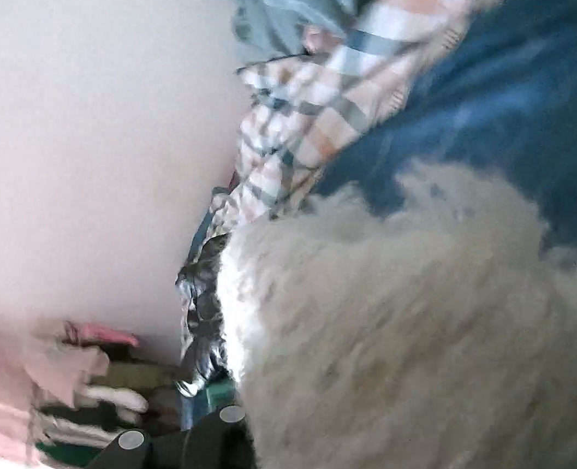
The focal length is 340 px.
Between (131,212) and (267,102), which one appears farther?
(131,212)

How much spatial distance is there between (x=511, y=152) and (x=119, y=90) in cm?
128.0

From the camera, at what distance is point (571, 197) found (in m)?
0.187

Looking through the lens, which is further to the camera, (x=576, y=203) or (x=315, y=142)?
(x=315, y=142)

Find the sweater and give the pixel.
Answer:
[433, 356]

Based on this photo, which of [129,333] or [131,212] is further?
[129,333]

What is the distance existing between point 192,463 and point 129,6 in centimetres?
129.0

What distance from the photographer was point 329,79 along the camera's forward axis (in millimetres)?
534

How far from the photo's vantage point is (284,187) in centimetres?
68.5

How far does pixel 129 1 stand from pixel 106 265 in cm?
133.3

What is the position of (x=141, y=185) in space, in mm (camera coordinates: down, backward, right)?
(-224, -1397, -655)

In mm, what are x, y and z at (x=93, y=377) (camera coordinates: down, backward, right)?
(860, -1742, -1261)

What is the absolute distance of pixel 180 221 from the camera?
1567 mm

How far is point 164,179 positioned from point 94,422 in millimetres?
1504

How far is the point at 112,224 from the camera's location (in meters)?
1.511

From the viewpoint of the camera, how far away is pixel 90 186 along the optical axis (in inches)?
53.13

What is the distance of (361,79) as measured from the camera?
47.6 cm

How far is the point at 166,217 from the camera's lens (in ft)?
5.038
